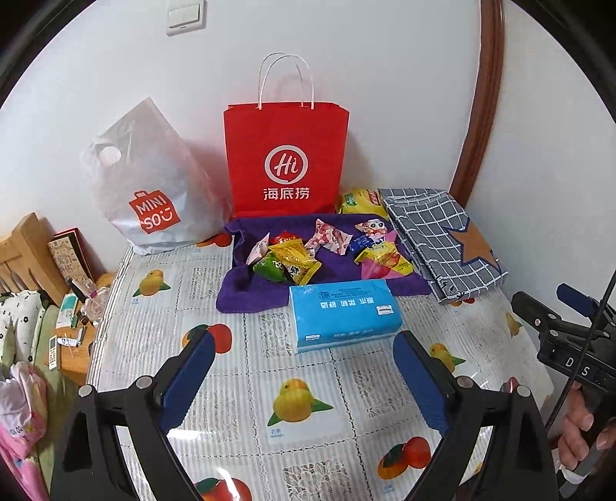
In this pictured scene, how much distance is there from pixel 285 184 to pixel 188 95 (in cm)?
31.0

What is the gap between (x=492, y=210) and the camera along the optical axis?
54.5 centimetres

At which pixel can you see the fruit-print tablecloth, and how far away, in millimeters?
(246, 389), 286 millimeters

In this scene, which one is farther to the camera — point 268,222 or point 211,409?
point 268,222

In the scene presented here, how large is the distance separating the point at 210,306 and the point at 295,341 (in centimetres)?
16.8

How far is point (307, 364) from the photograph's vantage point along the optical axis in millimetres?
320

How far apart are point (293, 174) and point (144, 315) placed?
1.284 feet

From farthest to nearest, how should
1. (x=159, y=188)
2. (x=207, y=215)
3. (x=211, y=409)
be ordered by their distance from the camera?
1. (x=207, y=215)
2. (x=159, y=188)
3. (x=211, y=409)

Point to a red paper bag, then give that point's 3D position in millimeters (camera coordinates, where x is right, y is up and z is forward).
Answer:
(287, 162), at (-33, 204, 426)

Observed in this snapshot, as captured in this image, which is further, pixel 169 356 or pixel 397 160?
pixel 397 160

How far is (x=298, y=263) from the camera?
0.375 m

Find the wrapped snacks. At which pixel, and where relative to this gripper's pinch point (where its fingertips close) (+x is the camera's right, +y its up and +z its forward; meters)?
(330, 237), offset (0.054, 0.096, 0.346)

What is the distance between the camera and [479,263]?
457 mm

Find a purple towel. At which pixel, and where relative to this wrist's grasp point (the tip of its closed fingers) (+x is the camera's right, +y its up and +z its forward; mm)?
(239, 297), offset (-101, -11, 227)

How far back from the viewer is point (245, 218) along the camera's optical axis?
494 mm

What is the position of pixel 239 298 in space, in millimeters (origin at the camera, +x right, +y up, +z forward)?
(-101, -48, 358)

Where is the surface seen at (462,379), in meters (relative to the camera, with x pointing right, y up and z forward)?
(0.060, -0.042, 0.067)

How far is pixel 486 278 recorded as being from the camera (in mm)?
427

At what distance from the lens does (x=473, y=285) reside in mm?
410

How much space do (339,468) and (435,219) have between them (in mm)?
590

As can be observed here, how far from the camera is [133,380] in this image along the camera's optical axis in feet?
0.866

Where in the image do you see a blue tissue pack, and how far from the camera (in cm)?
(343, 316), 31.3 cm

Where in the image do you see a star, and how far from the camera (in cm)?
(473, 244), 49.2 cm
